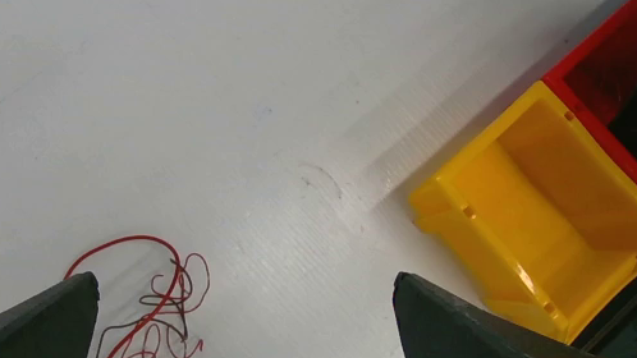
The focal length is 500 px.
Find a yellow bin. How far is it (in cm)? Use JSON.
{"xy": [549, 225], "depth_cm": 43.4}
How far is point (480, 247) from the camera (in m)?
0.367
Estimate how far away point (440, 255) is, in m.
0.425
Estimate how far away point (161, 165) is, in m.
0.413
